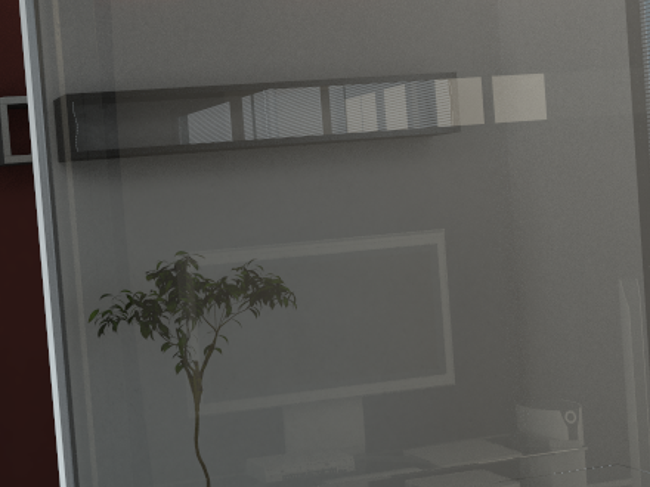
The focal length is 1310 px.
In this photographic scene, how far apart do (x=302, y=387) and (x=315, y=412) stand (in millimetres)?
29

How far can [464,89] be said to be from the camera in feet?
2.38

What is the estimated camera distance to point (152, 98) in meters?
1.32

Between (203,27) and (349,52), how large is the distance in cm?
32

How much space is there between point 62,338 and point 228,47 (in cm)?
91

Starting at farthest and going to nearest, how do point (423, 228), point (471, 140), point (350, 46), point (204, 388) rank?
point (204, 388)
point (350, 46)
point (423, 228)
point (471, 140)

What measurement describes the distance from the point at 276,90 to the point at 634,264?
0.45 m

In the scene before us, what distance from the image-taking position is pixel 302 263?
0.97m

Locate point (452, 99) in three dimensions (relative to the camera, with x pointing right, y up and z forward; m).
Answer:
(0.07, 0.08, 0.74)

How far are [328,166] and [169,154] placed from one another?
40 centimetres

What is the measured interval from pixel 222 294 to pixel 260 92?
0.22 m

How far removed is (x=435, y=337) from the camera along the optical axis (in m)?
0.78

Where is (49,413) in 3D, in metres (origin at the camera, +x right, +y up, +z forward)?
(-1.33, -0.83, 6.22)

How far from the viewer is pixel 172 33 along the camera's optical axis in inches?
48.7

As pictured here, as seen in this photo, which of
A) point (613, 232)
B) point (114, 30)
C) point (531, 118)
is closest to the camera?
point (613, 232)

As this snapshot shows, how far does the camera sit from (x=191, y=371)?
1275 mm

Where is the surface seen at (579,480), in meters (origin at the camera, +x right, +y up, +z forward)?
(0.12, -0.12, 0.65)

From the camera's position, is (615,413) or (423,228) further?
(423,228)

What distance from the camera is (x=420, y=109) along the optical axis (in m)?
0.78

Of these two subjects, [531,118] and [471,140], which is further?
[471,140]

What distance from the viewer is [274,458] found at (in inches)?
42.1

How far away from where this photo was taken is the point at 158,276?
136cm

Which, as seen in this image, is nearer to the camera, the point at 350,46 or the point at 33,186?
the point at 350,46
